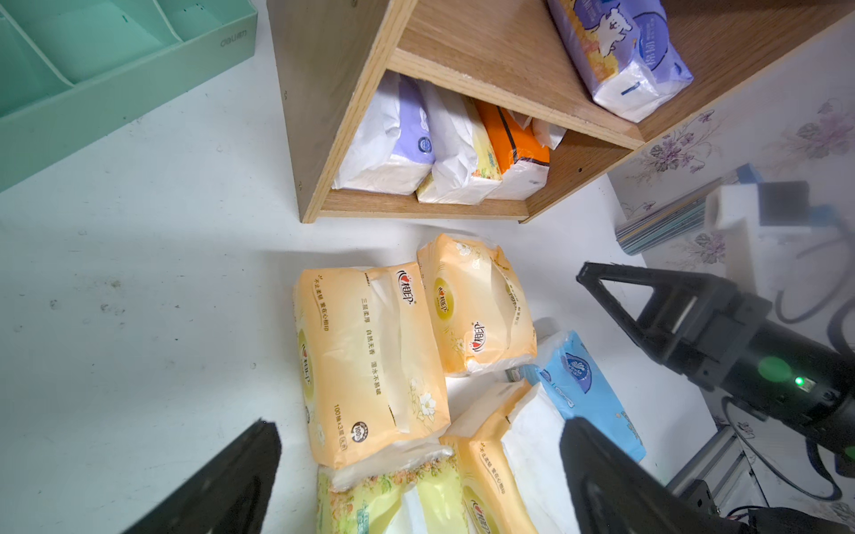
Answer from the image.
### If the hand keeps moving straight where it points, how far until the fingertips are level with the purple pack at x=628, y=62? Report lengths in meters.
0.217

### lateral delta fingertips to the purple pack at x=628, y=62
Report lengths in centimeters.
right by 16.4

